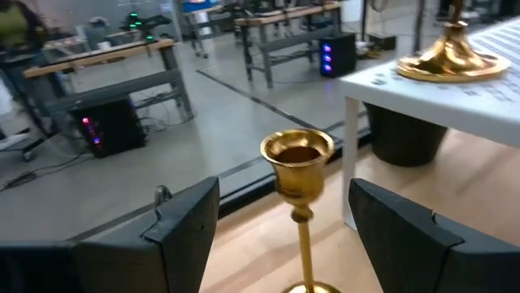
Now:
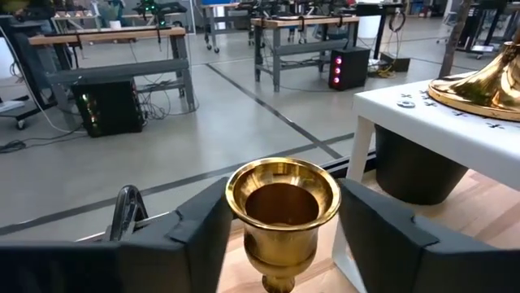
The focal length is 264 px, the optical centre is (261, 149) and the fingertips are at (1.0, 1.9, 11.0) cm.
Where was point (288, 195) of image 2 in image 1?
[301, 151]
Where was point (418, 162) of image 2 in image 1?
[406, 129]
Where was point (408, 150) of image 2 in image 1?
[396, 121]
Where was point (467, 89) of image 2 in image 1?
[423, 63]
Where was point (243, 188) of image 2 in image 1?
[272, 149]
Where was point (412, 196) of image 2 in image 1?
[404, 160]
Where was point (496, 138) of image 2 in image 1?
[443, 97]
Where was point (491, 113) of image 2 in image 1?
[441, 79]
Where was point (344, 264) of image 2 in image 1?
[350, 220]
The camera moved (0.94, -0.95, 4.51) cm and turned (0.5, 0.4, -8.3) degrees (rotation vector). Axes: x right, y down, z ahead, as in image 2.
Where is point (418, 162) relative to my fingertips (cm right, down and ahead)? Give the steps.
Same point in image 1: (406, 129)
Lens distortion: small, but the shift is too small to rely on once the turn is undone
Estimated depth ≈ 28.3 cm
Right of the camera ≈ 17.0 cm
Down from the camera ≈ 1.4 cm
From the fingertips = (right, down, depth) − fingertips = (17.0, 1.4, 28.3) − (1.0, 1.9, 11.0) = (16.0, -0.5, 17.3) cm
If I closed now, would that point be between the fingertips? no
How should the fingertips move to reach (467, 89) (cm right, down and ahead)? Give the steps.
Same point in image 1: (423, 63)
Lens distortion: small
Corrected for the turn = (423, 63) rotated by (-0.5, -0.4, 8.3) degrees = (431, 90)
Disparity in x = 431 − 467 = -36 px
Pixels from centre = 431 − 261 = 170 px
Depth = (focal length × move right − pixels from centre × move ahead) ÷ disparity = (264 × 0.94 − 170 × 4.51) ÷ (-36) = (248.16 − 766.7) ÷ (-36) = -518.54 ÷ (-36) = 14.4 cm
Right of the camera ≈ 11.4 cm
Down from the camera ≈ -3.3 cm
From the fingertips = (right, down, depth) − fingertips = (11.4, -3.3, 14.4) − (1.0, 1.9, 11.0) = (10.4, -5.2, 3.4) cm
If I closed now, would that point be between the fingertips? no
